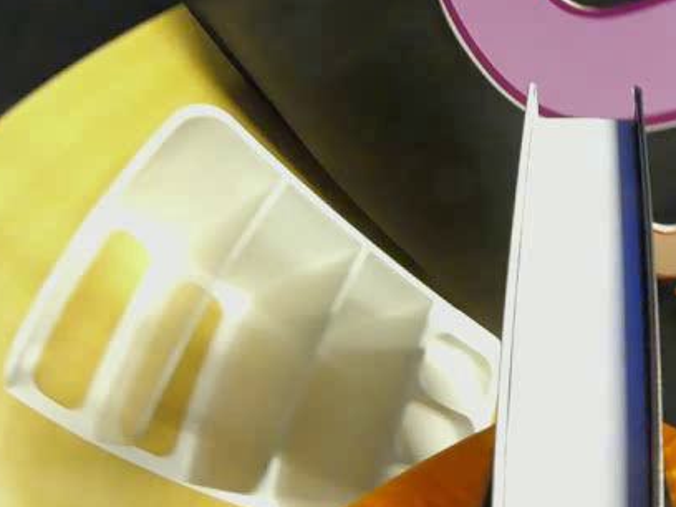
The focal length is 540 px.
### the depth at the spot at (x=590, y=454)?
approx. 9.6 cm

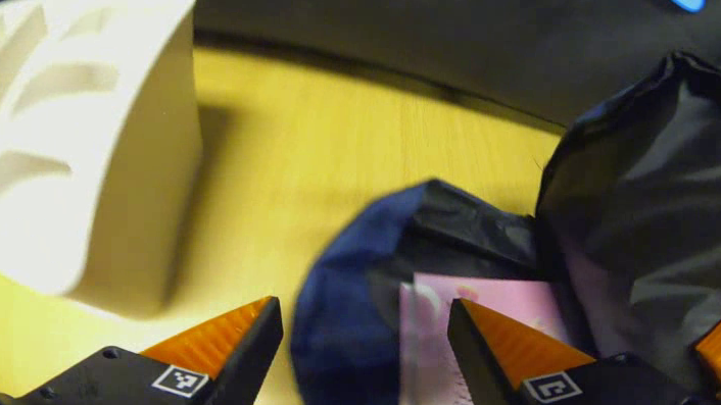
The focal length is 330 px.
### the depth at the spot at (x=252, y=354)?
approx. 11.1 cm

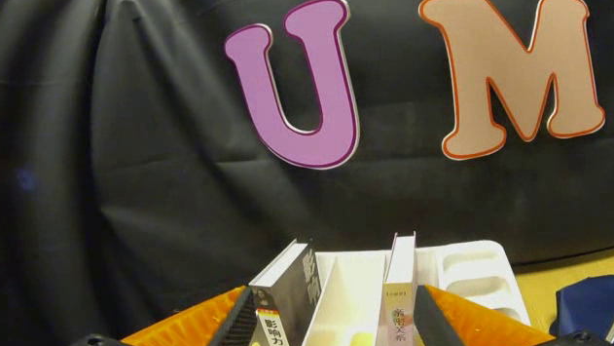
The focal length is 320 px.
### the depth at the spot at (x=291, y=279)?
approx. 40.3 cm

